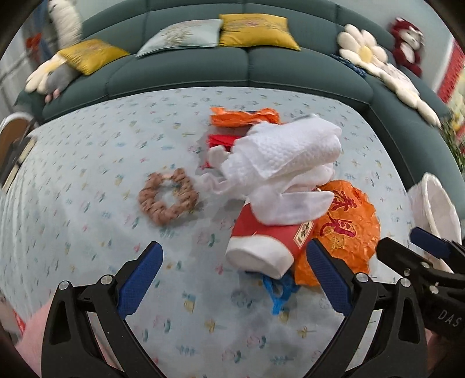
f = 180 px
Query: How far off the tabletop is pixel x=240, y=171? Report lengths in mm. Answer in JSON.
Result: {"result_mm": 86}
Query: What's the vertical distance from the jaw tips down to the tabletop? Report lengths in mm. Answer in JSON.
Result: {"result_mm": 60}
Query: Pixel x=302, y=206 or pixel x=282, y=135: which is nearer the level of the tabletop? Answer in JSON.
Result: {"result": "pixel x=302, y=206"}
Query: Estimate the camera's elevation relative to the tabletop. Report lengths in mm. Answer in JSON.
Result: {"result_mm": 189}
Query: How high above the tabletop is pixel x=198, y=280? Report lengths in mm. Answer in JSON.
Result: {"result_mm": 0}
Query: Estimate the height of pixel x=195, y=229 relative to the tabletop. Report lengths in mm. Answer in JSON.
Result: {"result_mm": 0}
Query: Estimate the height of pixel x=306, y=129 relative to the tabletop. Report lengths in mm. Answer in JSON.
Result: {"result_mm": 107}
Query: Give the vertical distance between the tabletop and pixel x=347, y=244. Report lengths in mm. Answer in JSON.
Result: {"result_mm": 61}
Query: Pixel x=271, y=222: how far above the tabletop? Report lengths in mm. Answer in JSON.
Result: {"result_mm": 63}
